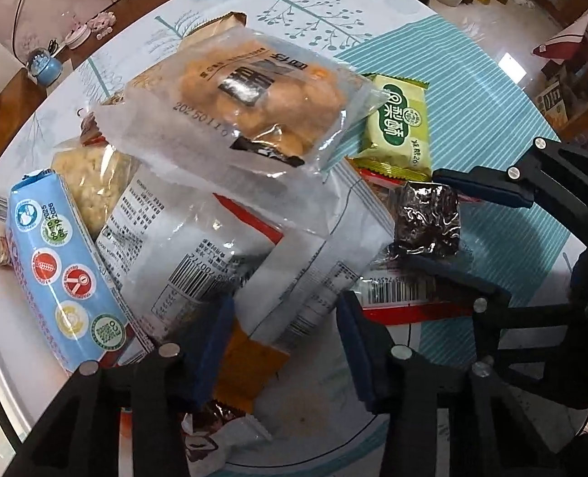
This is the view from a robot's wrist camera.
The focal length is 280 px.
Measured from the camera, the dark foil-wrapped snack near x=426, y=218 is 14 centimetres away.
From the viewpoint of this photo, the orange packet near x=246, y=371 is 12 centimetres away.
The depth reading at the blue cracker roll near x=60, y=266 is 10 centimetres.
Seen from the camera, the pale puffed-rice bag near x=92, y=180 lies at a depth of 14 centimetres.
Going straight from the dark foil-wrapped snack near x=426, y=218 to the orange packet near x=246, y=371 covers 12 centimetres.
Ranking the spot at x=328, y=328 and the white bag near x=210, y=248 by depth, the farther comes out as the spot at x=328, y=328.
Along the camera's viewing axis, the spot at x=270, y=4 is 19 centimetres out.
